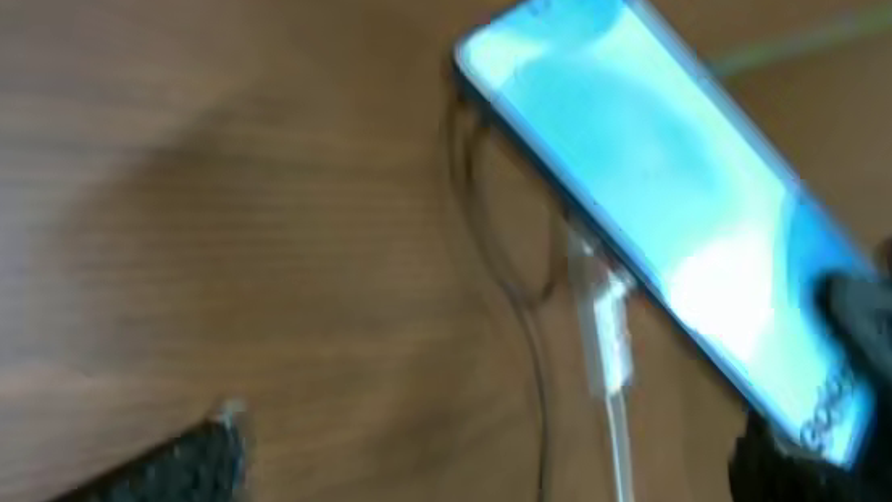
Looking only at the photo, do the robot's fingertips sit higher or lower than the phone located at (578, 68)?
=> lower
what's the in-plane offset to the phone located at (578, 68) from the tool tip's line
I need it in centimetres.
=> right 2.4; up 5.7
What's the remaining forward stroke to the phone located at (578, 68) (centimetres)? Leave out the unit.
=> 8.2
